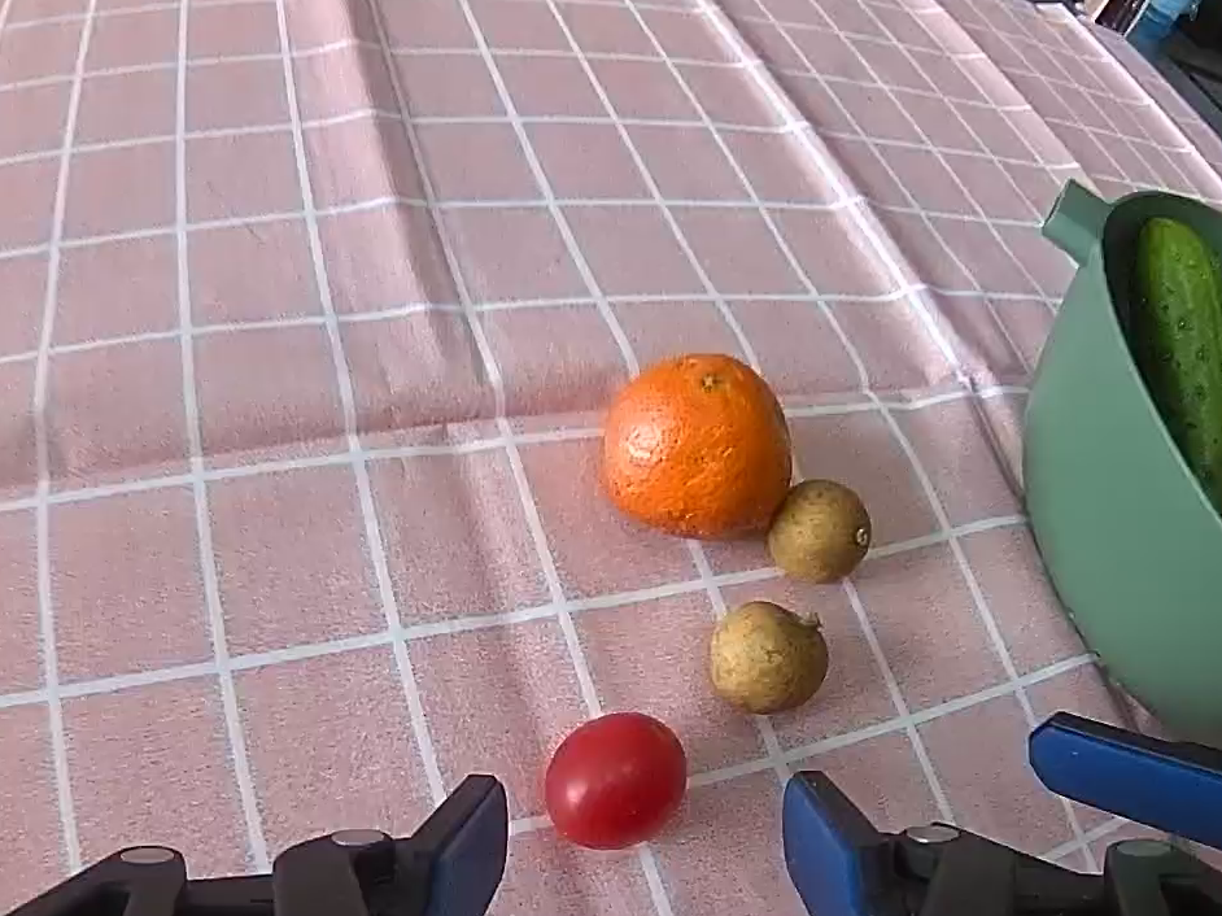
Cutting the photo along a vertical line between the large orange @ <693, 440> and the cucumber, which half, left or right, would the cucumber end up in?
Right.
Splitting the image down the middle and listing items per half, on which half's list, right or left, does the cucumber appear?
Right.
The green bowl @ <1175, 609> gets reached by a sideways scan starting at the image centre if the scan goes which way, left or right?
Right.
